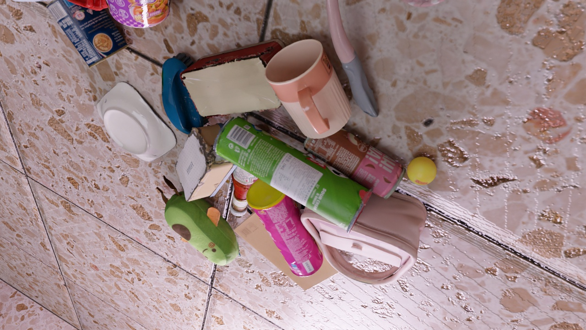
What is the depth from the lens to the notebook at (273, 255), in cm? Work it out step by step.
Edges: (245, 219), (322, 281)
Physical size across the line of sight ~ 20.3 cm
Size in pixels = sqrt((322 - 245)**2 + (281 - 219)**2) = 99 px
Focal length ~ 420 px
Distance = focal length * physical size / size in pixels = 420 * 20.3 / 99 = 86.1 cm
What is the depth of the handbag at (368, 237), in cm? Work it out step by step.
Edges: (300, 219), (426, 219)
Physical size across the line of sight ~ 21.9 cm
Size in pixels = 426 - 300 = 126 px
Distance = focal length * physical size / size in pixels = 420 * 21.9 / 126 = 73.0 cm
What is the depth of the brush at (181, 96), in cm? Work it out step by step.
Edges: (172, 57), (188, 134)
Physical size across the line of sight ~ 13.1 cm
Size in pixels = sqrt((188 - 172)**2 + (134 - 57)**2) = 79 px
Distance = focal length * physical size / size in pixels = 420 * 13.1 / 79 = 69.6 cm
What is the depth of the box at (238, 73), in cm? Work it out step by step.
Edges: (181, 73), (281, 48)
Physical size across the line of sight ~ 15.4 cm
Size in pixels = sqrt((281 - 181)**2 + (73 - 48)**2) = 103 px
Distance = focal length * physical size / size in pixels = 420 * 15.4 / 103 = 62.8 cm
